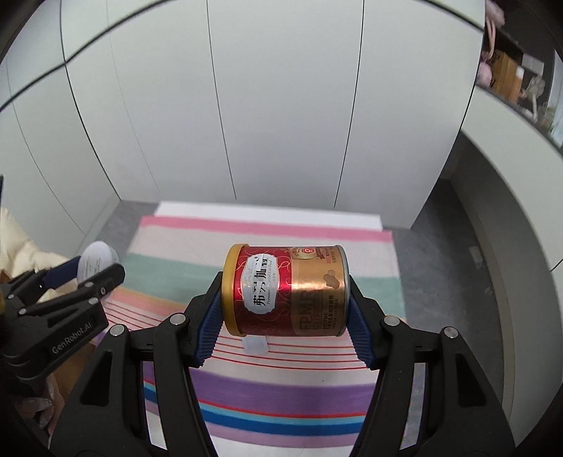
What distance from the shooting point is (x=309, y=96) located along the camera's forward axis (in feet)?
2.014

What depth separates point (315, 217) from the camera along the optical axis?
1.519 ft

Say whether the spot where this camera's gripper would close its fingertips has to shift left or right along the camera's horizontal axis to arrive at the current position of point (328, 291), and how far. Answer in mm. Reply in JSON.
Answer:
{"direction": "right", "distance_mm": 20}

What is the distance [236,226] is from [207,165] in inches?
22.14

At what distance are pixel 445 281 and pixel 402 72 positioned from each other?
90.9 cm

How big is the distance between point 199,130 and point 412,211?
1.020 metres

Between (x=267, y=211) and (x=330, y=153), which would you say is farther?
(x=330, y=153)

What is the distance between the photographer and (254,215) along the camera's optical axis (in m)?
0.468

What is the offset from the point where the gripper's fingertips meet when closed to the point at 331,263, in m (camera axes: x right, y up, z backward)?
(0.022, 0.017, 0.029)

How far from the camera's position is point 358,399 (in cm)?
22.8

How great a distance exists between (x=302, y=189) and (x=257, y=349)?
736 mm

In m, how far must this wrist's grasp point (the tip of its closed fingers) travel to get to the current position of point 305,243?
0.295

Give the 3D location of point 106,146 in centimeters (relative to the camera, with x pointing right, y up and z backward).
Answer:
(-96.7, 41.6, -84.8)

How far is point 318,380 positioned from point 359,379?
0.212 feet

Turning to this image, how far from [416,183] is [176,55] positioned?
1.064 metres

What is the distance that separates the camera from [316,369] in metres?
0.269

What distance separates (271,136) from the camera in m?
0.751

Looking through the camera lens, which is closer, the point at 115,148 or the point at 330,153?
the point at 330,153

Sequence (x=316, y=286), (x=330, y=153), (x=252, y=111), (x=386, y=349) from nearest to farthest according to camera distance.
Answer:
1. (x=386, y=349)
2. (x=316, y=286)
3. (x=252, y=111)
4. (x=330, y=153)

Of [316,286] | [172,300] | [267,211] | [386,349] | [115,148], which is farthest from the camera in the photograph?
[115,148]

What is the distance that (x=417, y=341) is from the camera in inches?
2.46

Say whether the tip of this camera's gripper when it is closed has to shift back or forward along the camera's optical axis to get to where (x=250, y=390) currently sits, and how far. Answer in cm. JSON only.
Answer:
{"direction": "forward", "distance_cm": 11.8}

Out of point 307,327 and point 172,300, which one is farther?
point 172,300

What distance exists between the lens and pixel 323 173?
846 mm

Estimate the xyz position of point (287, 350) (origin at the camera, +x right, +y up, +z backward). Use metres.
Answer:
(0.008, -0.196, -0.290)

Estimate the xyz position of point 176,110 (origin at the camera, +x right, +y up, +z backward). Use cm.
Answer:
(-41.0, 43.7, -69.2)

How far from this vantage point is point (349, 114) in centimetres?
64.0
